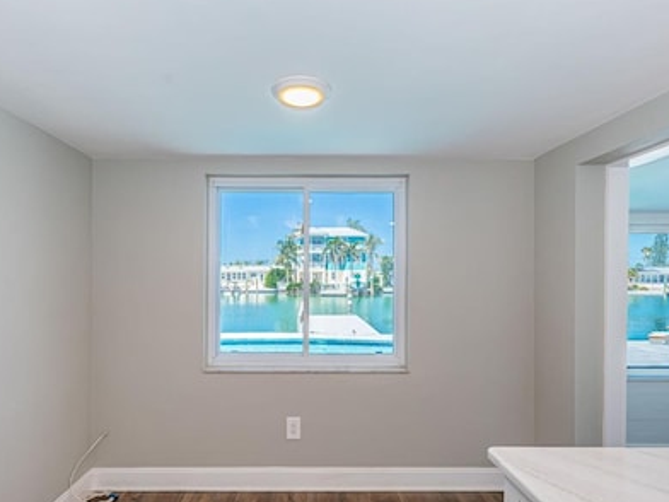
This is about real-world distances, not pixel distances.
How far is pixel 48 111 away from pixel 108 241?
102cm

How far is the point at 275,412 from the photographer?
9.37ft

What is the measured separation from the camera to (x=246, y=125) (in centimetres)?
222

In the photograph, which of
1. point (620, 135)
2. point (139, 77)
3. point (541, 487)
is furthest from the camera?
point (620, 135)

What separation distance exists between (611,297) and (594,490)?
154 cm

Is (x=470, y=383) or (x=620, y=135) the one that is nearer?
(x=620, y=135)

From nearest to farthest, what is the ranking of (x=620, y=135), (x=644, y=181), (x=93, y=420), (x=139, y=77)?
(x=139, y=77) < (x=620, y=135) < (x=93, y=420) < (x=644, y=181)

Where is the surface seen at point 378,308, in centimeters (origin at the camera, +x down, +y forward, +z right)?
(41, 312, 29)

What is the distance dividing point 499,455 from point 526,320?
70.0 inches

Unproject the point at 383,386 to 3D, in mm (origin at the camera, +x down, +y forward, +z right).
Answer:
(912, 2925, 309)

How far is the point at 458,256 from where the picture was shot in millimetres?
3010

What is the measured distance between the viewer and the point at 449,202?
302 centimetres

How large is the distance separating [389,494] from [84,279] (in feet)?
7.99

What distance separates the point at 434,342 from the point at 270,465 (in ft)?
4.49

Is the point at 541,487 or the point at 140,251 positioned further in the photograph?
the point at 140,251

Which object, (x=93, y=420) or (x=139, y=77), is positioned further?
(x=93, y=420)

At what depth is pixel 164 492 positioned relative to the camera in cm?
274

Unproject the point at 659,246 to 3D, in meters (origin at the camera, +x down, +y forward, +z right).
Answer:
(-0.03, 3.95, 2.77)

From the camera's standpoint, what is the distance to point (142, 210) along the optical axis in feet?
9.27

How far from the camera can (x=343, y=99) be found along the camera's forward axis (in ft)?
6.27

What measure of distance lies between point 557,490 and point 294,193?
7.67ft

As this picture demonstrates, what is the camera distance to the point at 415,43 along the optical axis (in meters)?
1.44

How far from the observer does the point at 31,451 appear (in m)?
2.15
